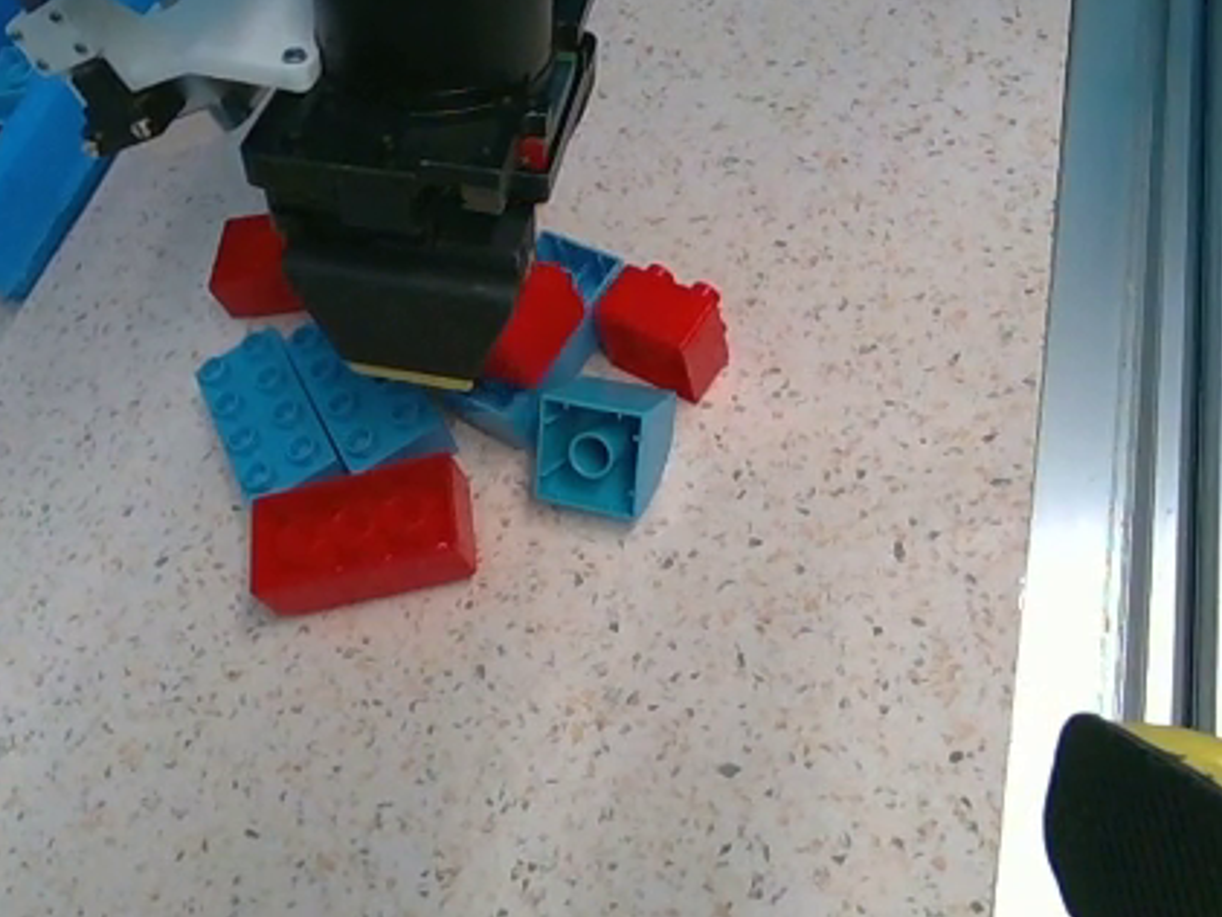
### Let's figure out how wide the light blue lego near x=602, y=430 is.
around 37 millimetres

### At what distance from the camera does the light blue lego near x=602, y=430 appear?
around 318 millimetres

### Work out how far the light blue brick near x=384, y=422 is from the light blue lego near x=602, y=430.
around 71 millimetres

